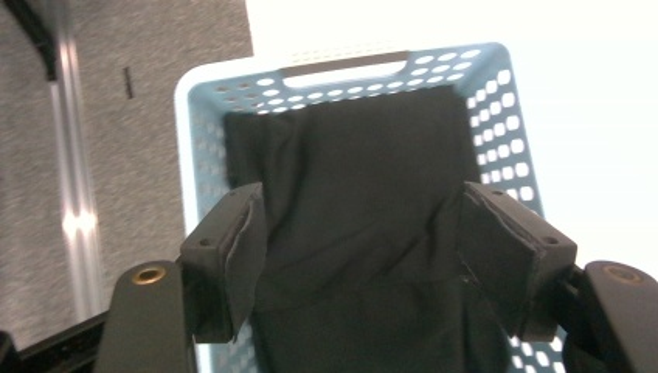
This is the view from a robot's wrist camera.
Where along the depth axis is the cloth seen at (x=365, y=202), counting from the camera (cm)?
25.5
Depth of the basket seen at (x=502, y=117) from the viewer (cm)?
21.8
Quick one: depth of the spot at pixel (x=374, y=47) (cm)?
20.2
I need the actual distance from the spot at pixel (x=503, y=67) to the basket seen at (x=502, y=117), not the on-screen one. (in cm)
3.1
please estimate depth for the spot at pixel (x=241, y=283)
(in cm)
7.8
